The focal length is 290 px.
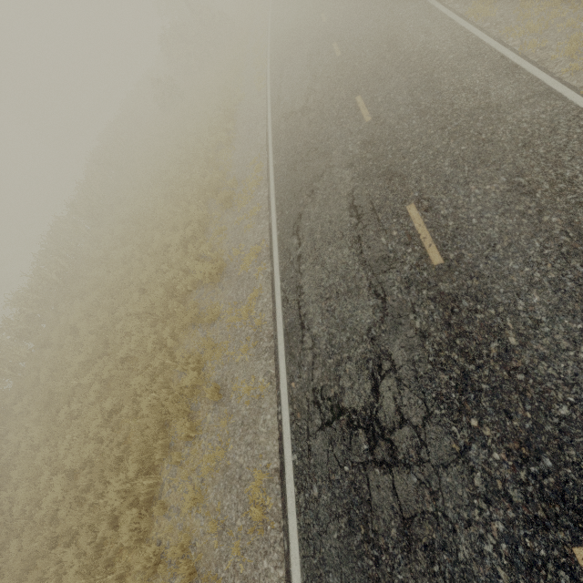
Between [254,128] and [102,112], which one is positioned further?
[102,112]

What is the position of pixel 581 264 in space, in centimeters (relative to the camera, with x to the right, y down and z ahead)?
(441, -41, 443)

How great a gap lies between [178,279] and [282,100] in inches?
371

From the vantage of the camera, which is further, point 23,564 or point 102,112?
point 102,112

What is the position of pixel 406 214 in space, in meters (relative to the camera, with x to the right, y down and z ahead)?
(2.57, -1.72, 6.50)

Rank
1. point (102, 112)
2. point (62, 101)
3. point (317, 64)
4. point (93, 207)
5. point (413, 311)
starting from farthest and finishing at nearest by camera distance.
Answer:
point (62, 101)
point (102, 112)
point (93, 207)
point (317, 64)
point (413, 311)

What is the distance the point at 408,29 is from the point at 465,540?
14.6 m

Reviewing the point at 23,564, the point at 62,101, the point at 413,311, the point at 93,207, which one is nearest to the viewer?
the point at 413,311

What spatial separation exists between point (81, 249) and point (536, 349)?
20.2m

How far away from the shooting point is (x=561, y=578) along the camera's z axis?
3.12 meters

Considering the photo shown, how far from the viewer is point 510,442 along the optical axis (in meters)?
3.84

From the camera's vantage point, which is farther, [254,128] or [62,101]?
[62,101]

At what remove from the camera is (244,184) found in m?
11.6

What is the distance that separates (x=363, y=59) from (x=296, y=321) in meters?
10.8

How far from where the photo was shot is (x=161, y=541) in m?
5.96

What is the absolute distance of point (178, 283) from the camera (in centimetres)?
1034

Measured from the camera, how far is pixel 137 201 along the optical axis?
1595cm

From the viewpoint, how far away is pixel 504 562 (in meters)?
3.37

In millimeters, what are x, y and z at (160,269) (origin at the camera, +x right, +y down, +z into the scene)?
(-5325, -909, 11875)

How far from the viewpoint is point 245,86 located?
1758 centimetres

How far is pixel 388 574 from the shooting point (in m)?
3.84
